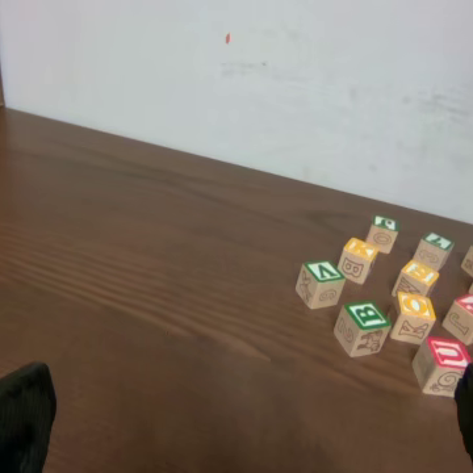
Prompt: Does hugging the right side of the frame give less or more clearance from the pale block at pixel (469,317) than hugging the left side?
Response: Less.

Prompt: Is the statement 'the pale block at pixel (469,317) is to the right of the gripper, as the camera sees it' true or false?
Response: True.

Prompt: Was the camera aimed too far right to have the cube at pixel (440,360) centred?
Response: No.

